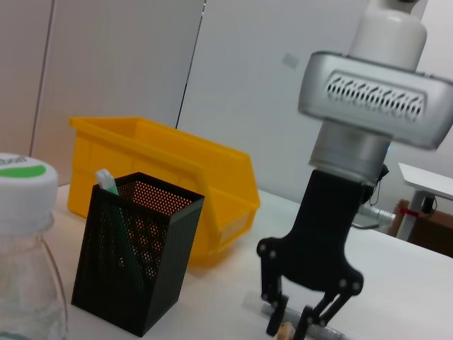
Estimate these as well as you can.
**Using the bottle as the baseline, is the pen holder at (140, 230) farther from the camera or closer to it?**
farther

**Is the pen holder at (140, 230) under 21cm wide? (yes/no)**
yes

